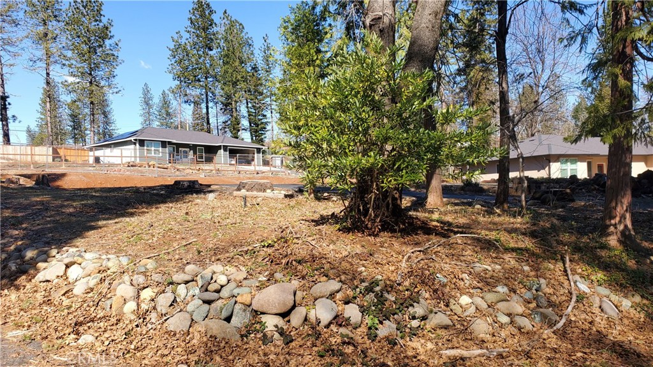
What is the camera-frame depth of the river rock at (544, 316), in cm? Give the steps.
Opposite edges: (531, 316), (558, 317)
True size across the view ≈ 31.1 cm
Apparent size = sqrt((558 - 531)^2 + (317 - 316)^2) = 27 px
Focal length ≈ 360 px
Distance = focal length * true size / apparent size = 360 * 31.1 / 27 = 414.7 cm
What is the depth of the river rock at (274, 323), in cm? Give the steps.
Opposite edges: (262, 321), (285, 322)
True size across the view ≈ 23.6 cm
Apparent size = sqrt((285 - 262)^2 + (322 - 321)^2) = 23 px
Distance = focal length * true size / apparent size = 360 * 23.6 / 23 = 369.4 cm
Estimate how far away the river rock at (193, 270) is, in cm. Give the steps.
Opposite edges: (185, 267), (201, 272)
True size across the view ≈ 20.0 cm
Apparent size = sqrt((201 - 185)^2 + (272 - 267)^2) = 17 px
Distance = focal length * true size / apparent size = 360 * 20.0 / 17 = 423.5 cm
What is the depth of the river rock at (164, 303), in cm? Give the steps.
Opposite edges: (165, 292), (165, 313)
True size across the view ≈ 22.5 cm
Apparent size = 313 - 292 = 21 px
Distance = focal length * true size / apparent size = 360 * 22.5 / 21 = 385.7 cm
